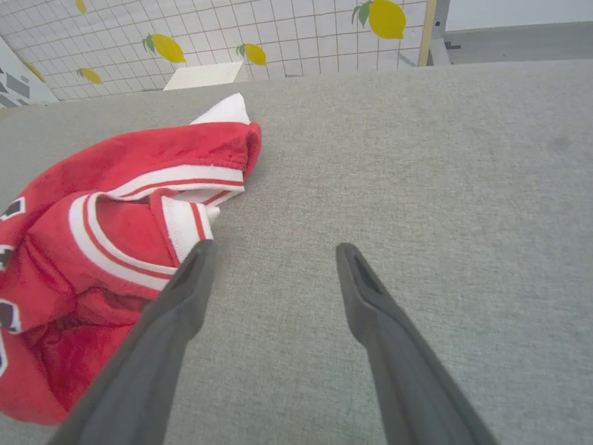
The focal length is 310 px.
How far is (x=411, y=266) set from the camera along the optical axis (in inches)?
7.57

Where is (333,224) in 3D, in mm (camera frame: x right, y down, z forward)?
(26, 2, 217)

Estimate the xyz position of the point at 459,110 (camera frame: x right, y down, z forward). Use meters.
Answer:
(0.137, -0.094, 0.268)

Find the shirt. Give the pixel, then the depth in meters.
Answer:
(54, 247), 0.148 meters

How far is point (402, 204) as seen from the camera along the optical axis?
218 mm

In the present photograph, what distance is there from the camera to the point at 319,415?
158 millimetres

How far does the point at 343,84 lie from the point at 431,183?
6.19 inches

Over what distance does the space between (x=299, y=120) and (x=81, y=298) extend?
0.229m

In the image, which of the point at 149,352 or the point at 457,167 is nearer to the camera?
the point at 149,352

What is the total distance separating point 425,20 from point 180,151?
72.7 centimetres

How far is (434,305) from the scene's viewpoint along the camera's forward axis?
179 millimetres

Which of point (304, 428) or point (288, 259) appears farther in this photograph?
point (288, 259)

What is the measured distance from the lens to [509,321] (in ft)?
0.555

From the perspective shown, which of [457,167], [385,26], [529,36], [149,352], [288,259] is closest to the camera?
[149,352]

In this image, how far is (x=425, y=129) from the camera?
259mm

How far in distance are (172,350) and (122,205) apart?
131 mm

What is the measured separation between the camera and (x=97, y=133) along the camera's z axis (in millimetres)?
343

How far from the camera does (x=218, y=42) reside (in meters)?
0.798
